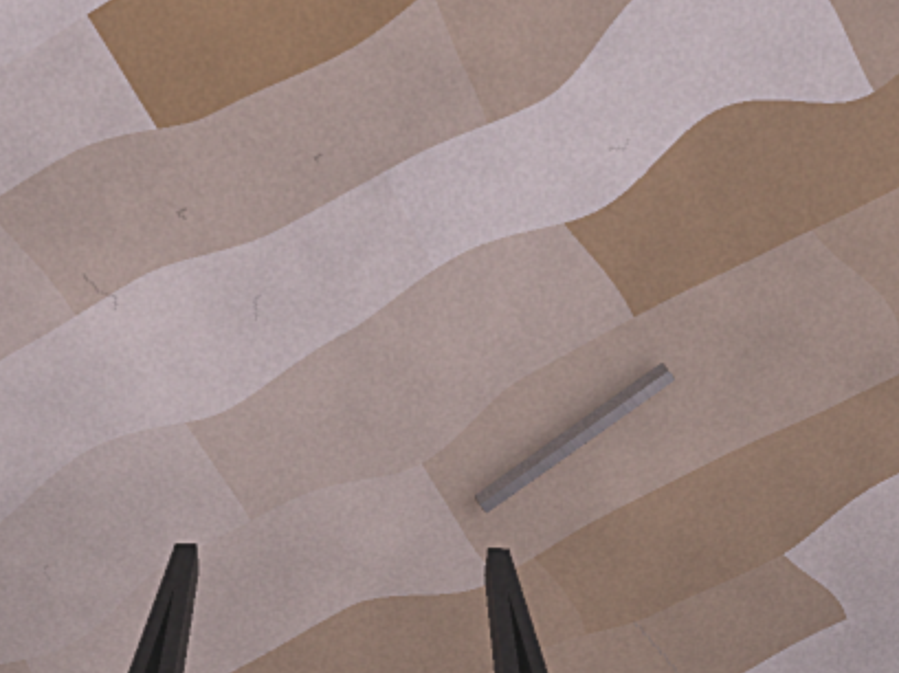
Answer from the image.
<question>Is the driver bit at 574,438 sitting left or right of the fingertips?</question>
<answer>right</answer>
<question>Is the spot at pixel 559,289 sitting left or right of the fingertips?</question>
<answer>right</answer>
<question>Is the spot at pixel 596,124 sitting left or right of the fingertips?</question>
<answer>right</answer>
<question>camera to the driver bit at 574,438 distance pls
Measure in metres.</question>
<answer>0.171 meters</answer>
<question>After a 0.1 meters push forward along its pointing axis, is the end effector still shy of the spot at pixel 596,124? Yes or no?</question>
<answer>no</answer>
